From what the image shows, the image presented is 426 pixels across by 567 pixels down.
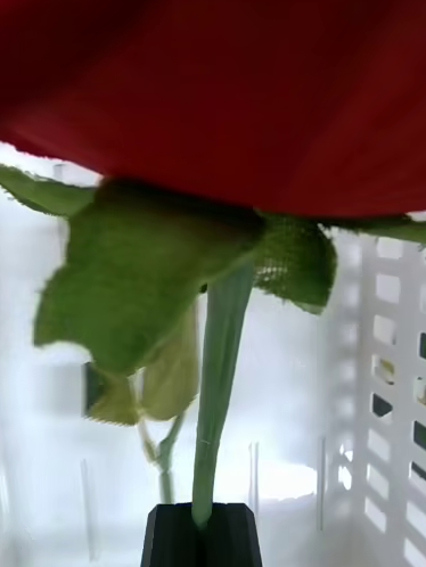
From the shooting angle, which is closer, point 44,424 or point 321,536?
point 44,424

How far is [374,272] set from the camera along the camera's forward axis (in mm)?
292

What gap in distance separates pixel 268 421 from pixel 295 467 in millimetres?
40

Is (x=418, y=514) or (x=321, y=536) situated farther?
(x=321, y=536)

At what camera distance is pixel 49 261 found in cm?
25.7

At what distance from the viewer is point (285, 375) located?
299 mm

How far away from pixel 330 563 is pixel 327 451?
0.082 metres

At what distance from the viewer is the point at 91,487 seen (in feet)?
0.930

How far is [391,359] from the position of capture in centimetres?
28.8

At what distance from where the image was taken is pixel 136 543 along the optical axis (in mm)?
296

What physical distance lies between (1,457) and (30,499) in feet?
0.122

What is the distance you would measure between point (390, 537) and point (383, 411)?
86 millimetres

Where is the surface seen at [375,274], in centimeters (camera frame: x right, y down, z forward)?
(10.4, -0.5, 29.1)

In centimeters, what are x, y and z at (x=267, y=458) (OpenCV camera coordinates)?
(3.7, 12.0, 30.5)

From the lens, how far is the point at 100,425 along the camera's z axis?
279mm

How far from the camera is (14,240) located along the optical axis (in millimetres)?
252

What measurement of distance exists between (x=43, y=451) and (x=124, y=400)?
0.301 ft

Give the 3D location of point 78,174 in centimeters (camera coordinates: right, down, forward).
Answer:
(-7.7, -6.2, 25.2)

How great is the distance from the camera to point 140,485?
0.292 metres

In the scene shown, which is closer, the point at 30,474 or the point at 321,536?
the point at 30,474
